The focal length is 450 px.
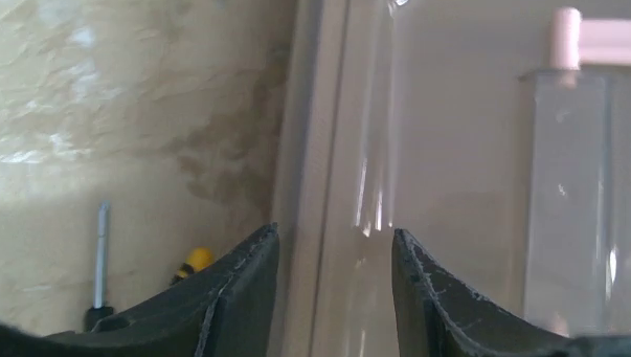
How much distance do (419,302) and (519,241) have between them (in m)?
0.109

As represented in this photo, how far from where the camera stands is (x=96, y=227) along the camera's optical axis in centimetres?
22.0

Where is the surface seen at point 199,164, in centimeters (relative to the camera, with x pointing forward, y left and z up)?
(25.5, 6.4, 0.8)

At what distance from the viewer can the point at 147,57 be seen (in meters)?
0.234

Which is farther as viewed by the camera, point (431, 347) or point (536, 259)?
point (536, 259)

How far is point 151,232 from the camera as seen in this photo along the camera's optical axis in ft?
0.776

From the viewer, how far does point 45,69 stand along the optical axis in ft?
0.671

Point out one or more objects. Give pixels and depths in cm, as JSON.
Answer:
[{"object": "smoky lid", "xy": [454, 95], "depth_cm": 18.7}]

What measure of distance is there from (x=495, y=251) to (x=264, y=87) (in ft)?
0.563

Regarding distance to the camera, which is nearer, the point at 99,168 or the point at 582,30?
the point at 582,30

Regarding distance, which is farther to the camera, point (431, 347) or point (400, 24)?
point (400, 24)

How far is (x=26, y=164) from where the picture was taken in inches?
7.89

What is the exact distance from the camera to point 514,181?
181 mm

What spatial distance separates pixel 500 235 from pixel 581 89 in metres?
0.074

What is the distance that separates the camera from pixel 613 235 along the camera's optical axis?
174mm

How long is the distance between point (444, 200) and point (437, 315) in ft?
0.352

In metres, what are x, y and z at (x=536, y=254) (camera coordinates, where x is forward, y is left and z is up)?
(0.174, -0.087, -0.030)

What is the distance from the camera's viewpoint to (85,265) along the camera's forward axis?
0.712ft
